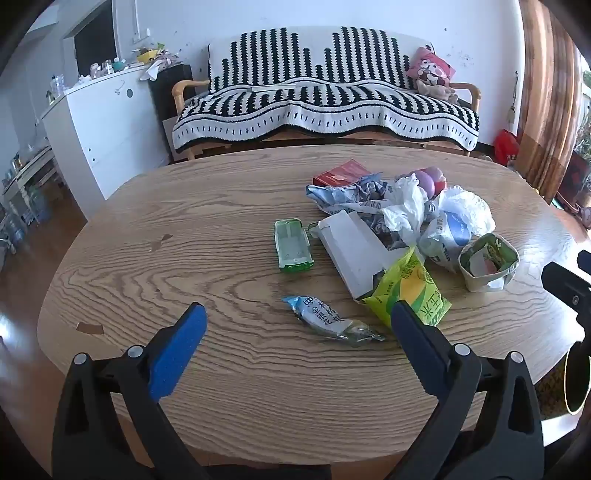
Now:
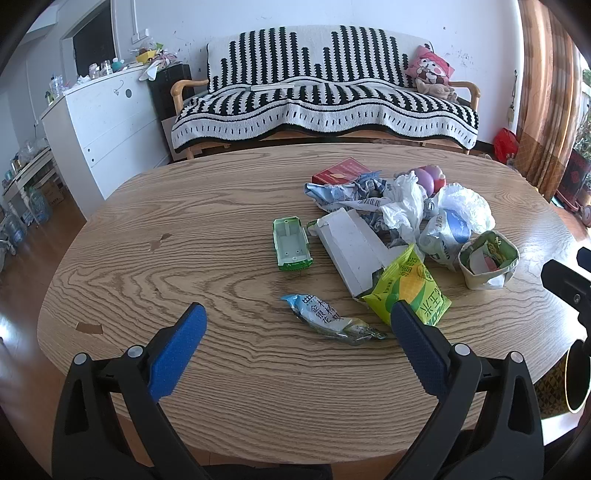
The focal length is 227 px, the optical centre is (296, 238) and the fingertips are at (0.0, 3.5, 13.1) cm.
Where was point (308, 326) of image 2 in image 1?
[309, 327]
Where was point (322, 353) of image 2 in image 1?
[322, 354]
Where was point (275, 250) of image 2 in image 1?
[276, 251]
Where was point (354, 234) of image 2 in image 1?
[355, 236]
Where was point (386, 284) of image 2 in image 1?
[387, 286]
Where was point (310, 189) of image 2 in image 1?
[311, 191]
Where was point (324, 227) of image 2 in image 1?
[326, 229]
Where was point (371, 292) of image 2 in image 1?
[372, 295]
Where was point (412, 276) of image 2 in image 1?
[412, 278]
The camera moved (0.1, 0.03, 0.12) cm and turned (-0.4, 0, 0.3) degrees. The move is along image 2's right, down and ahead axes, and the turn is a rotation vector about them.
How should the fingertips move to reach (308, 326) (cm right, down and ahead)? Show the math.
Same point in image 1: (309, 327)
Lens distortion: small
With the camera's turn undone = (309, 327) rotated by (0.4, 0, -0.3) degrees = (309, 325)
Disparity in x = 309 - 308 = 1 px, too small to triangulate
Depth by eye ≈ 19.6 cm
Right of the camera ≈ 1.1 cm
Down from the camera ≈ 8.0 cm
From the fingertips = (right, down, depth) - fingertips = (1.1, 8.0, 19.6) - (0.0, 3.5, 13.1) = (1.1, 4.5, 6.5) cm
Between the fingers? no
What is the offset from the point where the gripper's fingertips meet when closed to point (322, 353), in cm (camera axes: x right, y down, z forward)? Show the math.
Same point in image 1: (322, 354)
Lens distortion: too large to triangulate
Depth by eye ≈ 17.9 cm
Right of the camera ≈ 2.3 cm
Down from the camera ≈ 10.0 cm
From the fingertips = (right, down, depth) - fingertips = (2.3, 10.0, 17.9) - (0.0, 3.5, 13.1) = (2.3, 6.5, 4.8) cm
Between the fingers? no
